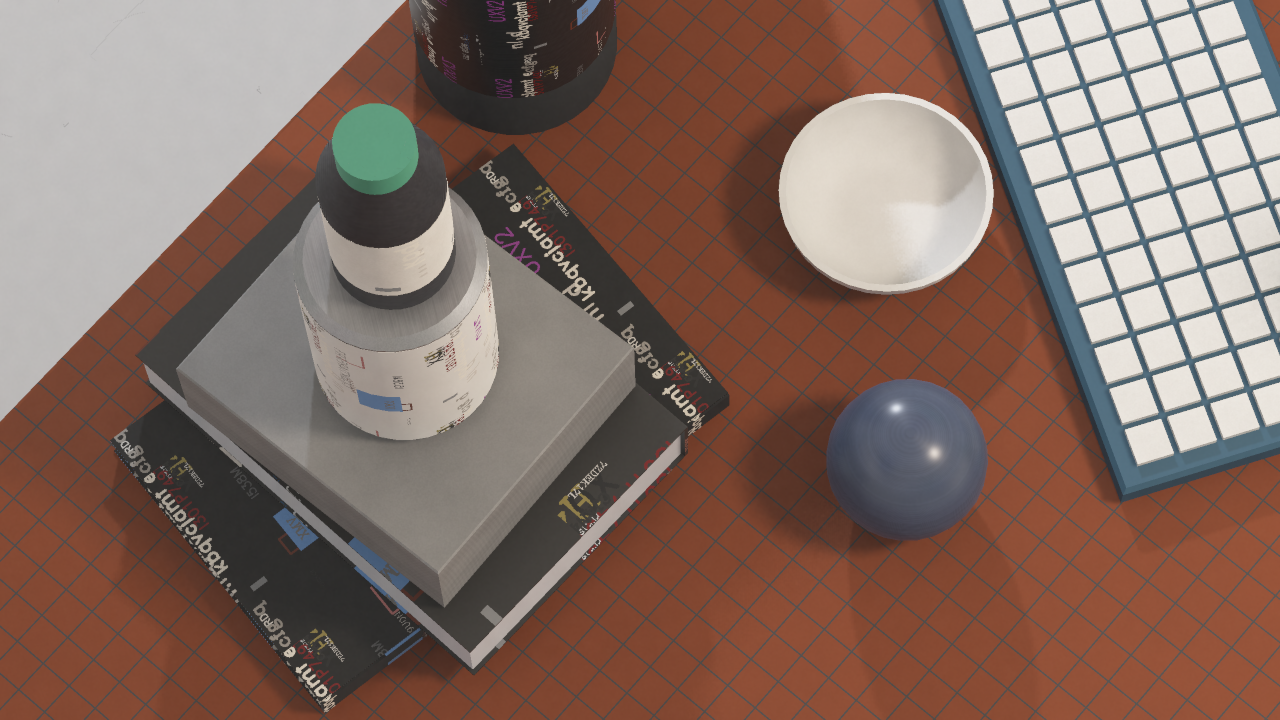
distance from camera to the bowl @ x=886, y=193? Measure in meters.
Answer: Roughly 1.87 m from the viewpoint.
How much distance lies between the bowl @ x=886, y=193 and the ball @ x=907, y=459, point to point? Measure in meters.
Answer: Looks like 0.15 m.
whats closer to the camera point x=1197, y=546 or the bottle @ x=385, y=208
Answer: The bottle @ x=385, y=208 is nearer the lens.
